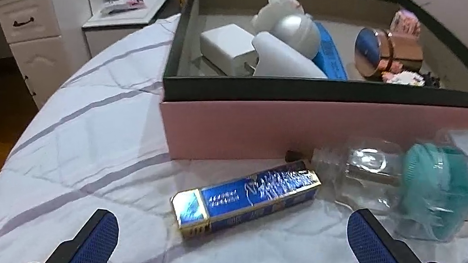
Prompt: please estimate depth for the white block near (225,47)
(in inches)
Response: 8.4 in

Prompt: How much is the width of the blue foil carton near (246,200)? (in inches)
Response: 0.9 in

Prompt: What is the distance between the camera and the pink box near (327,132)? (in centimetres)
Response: 15.4 cm

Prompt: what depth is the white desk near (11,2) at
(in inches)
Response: 26.9 in

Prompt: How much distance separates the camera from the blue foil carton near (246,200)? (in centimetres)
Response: 13.5 cm

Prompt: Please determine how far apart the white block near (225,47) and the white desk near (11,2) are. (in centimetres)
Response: 99.8 cm

